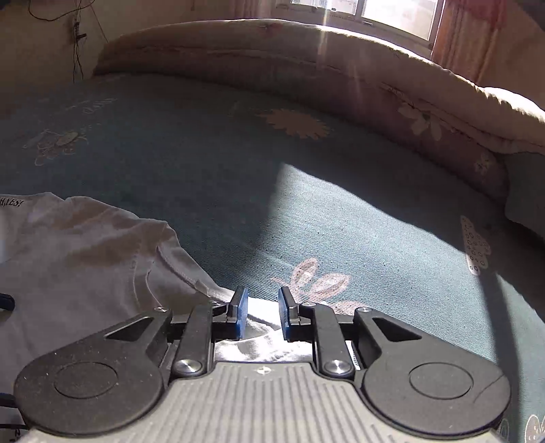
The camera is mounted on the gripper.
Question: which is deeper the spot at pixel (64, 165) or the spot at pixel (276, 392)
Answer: The spot at pixel (64, 165)

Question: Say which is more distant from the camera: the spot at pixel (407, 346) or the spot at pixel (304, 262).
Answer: The spot at pixel (304, 262)

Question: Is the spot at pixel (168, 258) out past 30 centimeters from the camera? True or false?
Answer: False

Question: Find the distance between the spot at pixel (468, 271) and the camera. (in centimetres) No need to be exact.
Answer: About 18 centimeters

